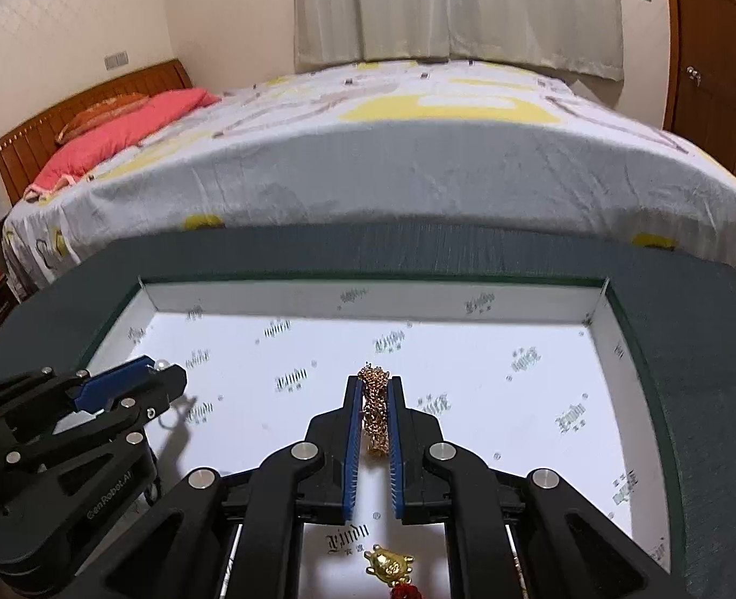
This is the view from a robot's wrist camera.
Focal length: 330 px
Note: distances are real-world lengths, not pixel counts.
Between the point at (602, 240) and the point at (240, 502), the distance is 36.2 centimeters.
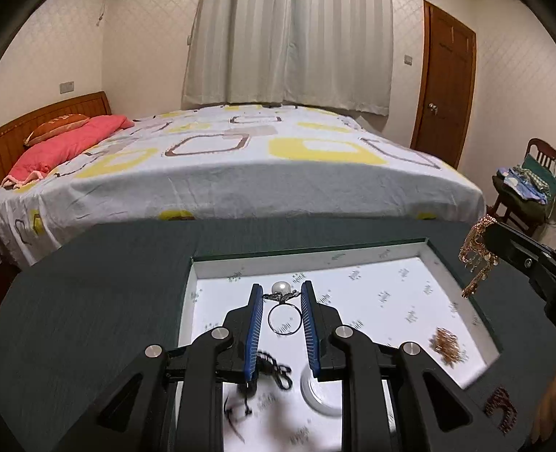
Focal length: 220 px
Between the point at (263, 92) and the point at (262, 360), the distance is 170.9 centimeters.
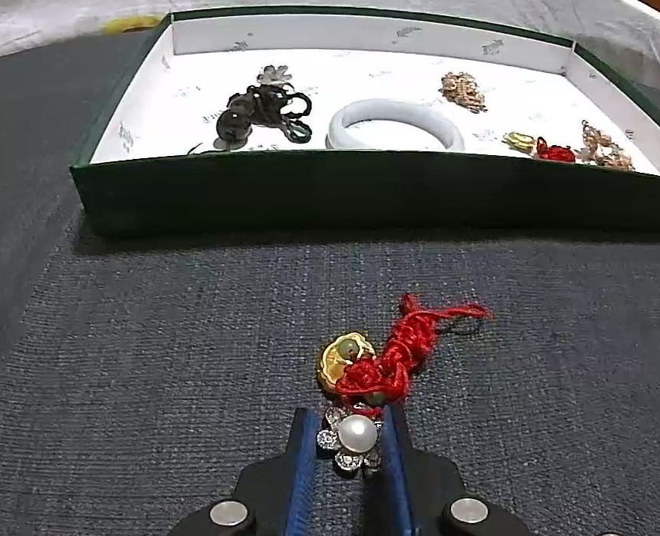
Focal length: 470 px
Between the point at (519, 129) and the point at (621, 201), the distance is 9.4 centimeters.
